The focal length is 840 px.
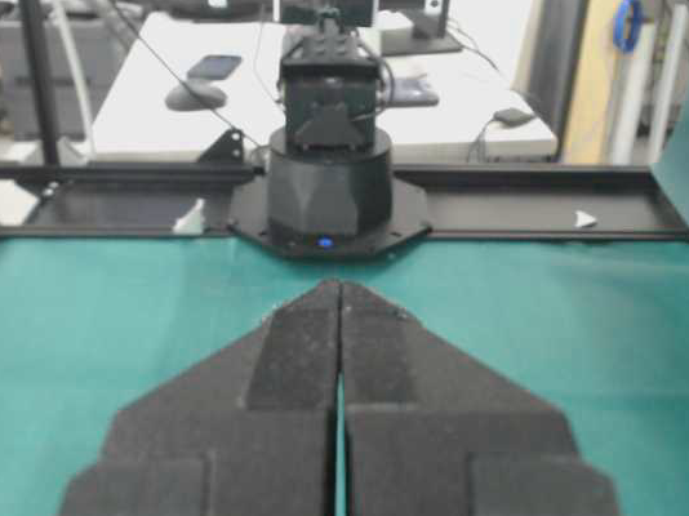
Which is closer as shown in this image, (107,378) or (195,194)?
(107,378)

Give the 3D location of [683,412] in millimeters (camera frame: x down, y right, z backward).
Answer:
(110, 242, -598)

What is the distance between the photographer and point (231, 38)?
4.906 feet

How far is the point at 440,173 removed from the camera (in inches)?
37.08

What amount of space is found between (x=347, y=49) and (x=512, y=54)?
1.678m

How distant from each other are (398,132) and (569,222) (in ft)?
1.055

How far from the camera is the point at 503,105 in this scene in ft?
3.989

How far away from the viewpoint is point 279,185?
77.5cm

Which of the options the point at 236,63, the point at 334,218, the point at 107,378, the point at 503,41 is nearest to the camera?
the point at 107,378

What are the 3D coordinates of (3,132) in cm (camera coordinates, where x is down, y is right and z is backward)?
(-49.3, -133.8, -329.1)

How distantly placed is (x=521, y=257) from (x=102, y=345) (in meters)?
0.391

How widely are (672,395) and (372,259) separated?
0.957ft

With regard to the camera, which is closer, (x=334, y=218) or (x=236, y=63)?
(x=334, y=218)

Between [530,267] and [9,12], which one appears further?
[9,12]

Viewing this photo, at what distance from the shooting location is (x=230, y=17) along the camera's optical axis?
1.630 metres

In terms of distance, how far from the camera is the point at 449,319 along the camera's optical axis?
2.297ft

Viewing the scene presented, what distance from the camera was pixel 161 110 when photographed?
1153 millimetres

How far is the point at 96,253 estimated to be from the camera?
0.787 metres

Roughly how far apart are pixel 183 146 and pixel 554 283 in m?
0.505

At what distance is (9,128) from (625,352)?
307.2 centimetres

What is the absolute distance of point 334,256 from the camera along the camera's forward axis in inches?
30.09

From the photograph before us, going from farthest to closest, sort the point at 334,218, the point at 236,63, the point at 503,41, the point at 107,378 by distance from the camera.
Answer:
the point at 503,41 > the point at 236,63 > the point at 334,218 > the point at 107,378

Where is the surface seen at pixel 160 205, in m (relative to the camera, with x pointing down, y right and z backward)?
(-0.055, -0.193, -0.883)
